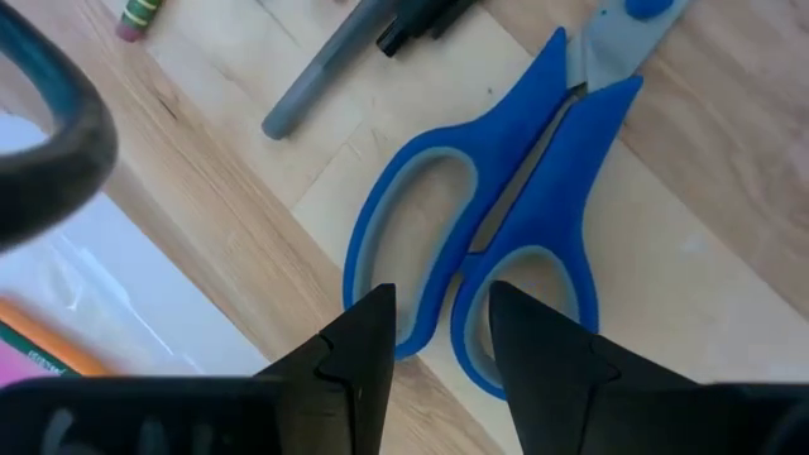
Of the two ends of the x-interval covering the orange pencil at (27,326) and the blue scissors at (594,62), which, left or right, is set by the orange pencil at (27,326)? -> left
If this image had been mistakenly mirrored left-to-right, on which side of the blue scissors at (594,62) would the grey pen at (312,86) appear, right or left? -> right
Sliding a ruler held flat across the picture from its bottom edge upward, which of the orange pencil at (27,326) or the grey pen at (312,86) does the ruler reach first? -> the orange pencil
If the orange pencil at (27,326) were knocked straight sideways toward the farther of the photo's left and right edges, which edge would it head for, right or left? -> right
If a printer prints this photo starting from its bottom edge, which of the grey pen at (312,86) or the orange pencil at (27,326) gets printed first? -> the orange pencil
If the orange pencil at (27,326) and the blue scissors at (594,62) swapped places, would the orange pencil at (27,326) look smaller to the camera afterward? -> no
